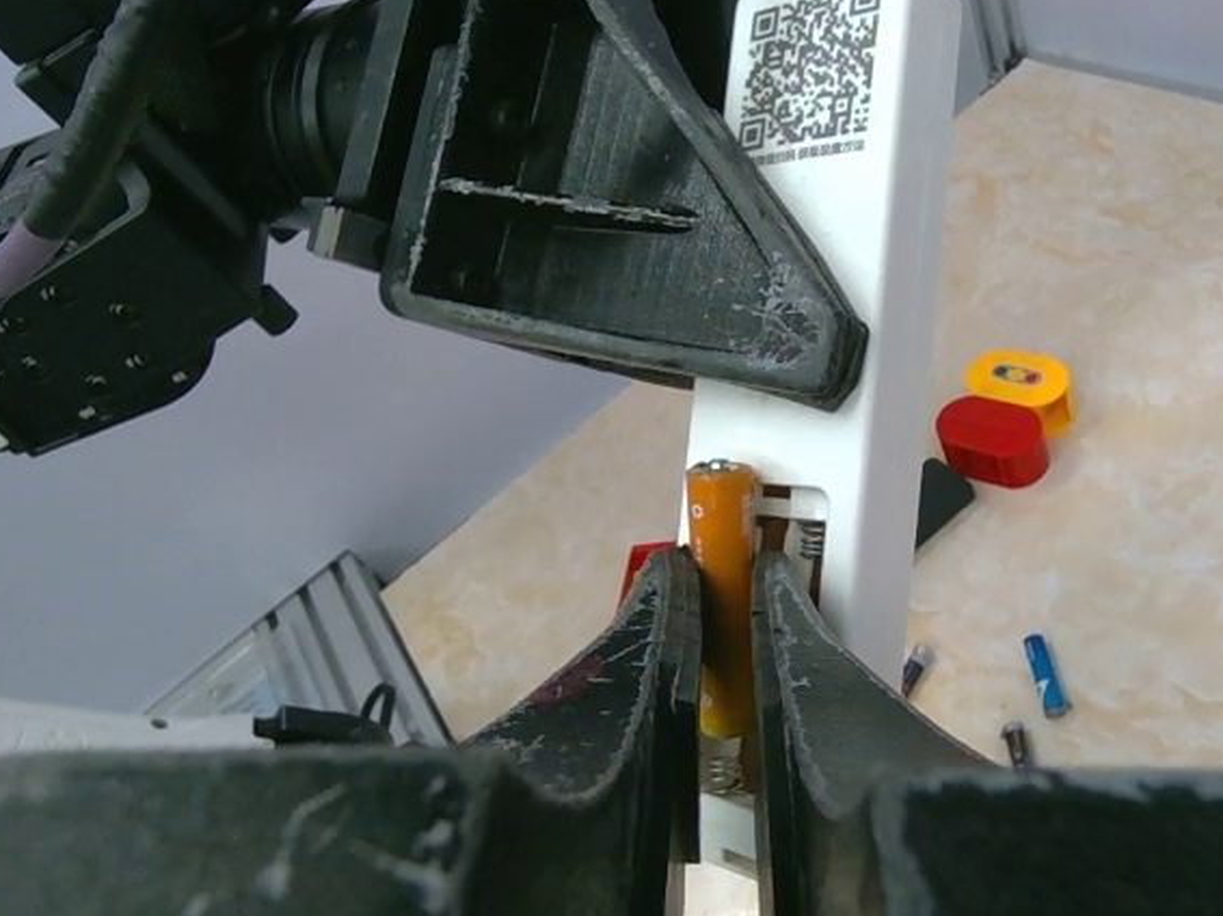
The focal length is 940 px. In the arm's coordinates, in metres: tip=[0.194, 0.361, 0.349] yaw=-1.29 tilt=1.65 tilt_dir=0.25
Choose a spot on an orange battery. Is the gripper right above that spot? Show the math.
Orange battery: at (722, 482)
Spot straight below the gripper: (727, 573)
Error right in the picture ≈ 0.006 m
Error up in the picture ≈ 0.002 m
Picture right, in the arm's axes = (cos(yaw), sin(yaw)) = (cos(-1.29), sin(-1.29)) = (0.277, -0.961)
Picture up, in the arm's axes = (-sin(yaw), cos(yaw)) = (0.961, 0.277)
Move = error right × picture right + error up × picture up = 0.006 × (0.277, -0.961) + 0.002 × (0.961, 0.277) = (0.004, -0.005) m
Target = tip + move = (0.194, 0.361) + (0.004, -0.005) = (0.198, 0.356) m
Distance to move = √(0.004² + (-0.005)²) = 0.006 m
Lined up (within 0.02 m)? 0.006 < 0.02, so yes
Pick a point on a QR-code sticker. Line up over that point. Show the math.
QR-code sticker: at (807, 113)
Spot straight below the gripper: (727, 573)
Error right in the picture ≈ 0.030 m
Error up in the picture ≈ 0.052 m
Picture right, in the arm's axes = (cos(yaw), sin(yaw)) = (cos(-1.29), sin(-1.29)) = (0.277, -0.961)
Picture up, in the arm's axes = (-sin(yaw), cos(yaw)) = (0.961, 0.277)
Move = error right × picture right + error up × picture up = 0.030 × (0.277, -0.961) + 0.052 × (0.961, 0.277) = (0.058, -0.014) m
Target = tip + move = (0.194, 0.361) + (0.058, -0.014) = (0.252, 0.347) m
Distance to move = √(0.058² + (-0.014)²) = 0.060 m
Lined up already (within 0.02 m)? 0.060 ≥ 0.02, so no
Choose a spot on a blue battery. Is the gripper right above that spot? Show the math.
Blue battery: at (1053, 698)
Spot straight below the gripper: (727, 573)
Error right in the picture ≈ 0.040 m
Error up in the picture ≈ 0.140 m, ignoring height (the point only appears below the landing spot because of the viewpoint)
Picture right, in the arm's axes = (cos(yaw), sin(yaw)) = (cos(-1.29), sin(-1.29)) = (0.277, -0.961)
Picture up, in the arm's axes = (-sin(yaw), cos(yaw)) = (0.961, 0.277)
Move = error right × picture right + error up × picture up = 0.040 × (0.277, -0.961) + 0.140 × (0.961, 0.277) = (0.146, 0.000) m
Target = tip + move = (0.194, 0.361) + (0.146, 0.000) = (0.340, 0.361) m
Distance to move = √(0.146² + 0.000²) = 0.146 m
Lined up (within 0.02 m)? 0.146 ≥ 0.02, so no
